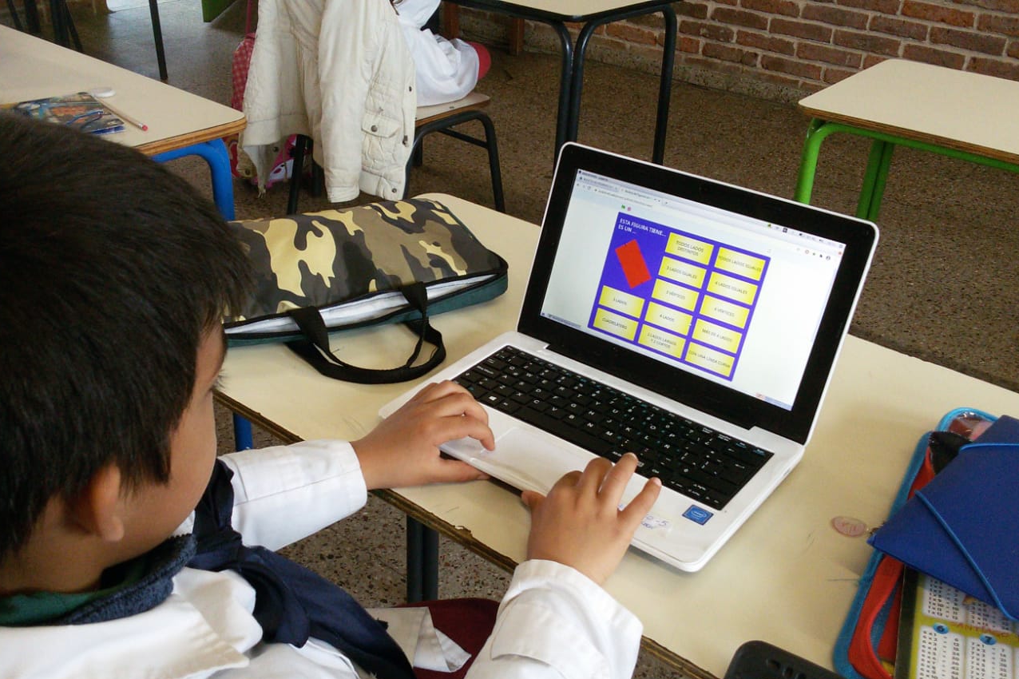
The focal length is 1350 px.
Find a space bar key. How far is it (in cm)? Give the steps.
Position in the image: (564, 431)
Edges: (517, 410), (608, 450)
Apparent span = √((608 - 517)² + (450 - 410)²) = 99 px
Physical span ≈ 7.9 cm
Distance = focal length · physical span / apparent span = 1350 · 7.9 / 99 = 107.7 cm
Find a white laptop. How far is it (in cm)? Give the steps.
Position in the image: (669, 343)
Edges: (504, 481), (818, 208)
Apparent span = √((818 - 504)² + (481 - 208)²) = 416 px
Physical span ≈ 33.4 cm
Distance = focal length · physical span / apparent span = 1350 · 33.4 / 416 = 108.4 cm
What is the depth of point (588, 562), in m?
0.936
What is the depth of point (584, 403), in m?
1.112
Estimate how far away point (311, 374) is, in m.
1.210
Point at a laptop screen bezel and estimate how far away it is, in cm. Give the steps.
Position in the image: (663, 371)
Edges: (542, 236), (842, 340)
Apparent span = √((842 - 542)² + (340 - 236)²) = 318 px
Physical span ≈ 25.4 cm
Distance = focal length · physical span / apparent span = 1350 · 25.4 / 318 = 107.8 cm
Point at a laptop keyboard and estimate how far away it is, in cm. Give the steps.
Position in the image: (616, 426)
Edges: (473, 367), (749, 478)
Apparent span = √((749 - 473)² + (478 - 367)²) = 297 px
Physical span ≈ 23.9 cm
Distance = focal length · physical span / apparent span = 1350 · 23.9 / 297 = 108.6 cm
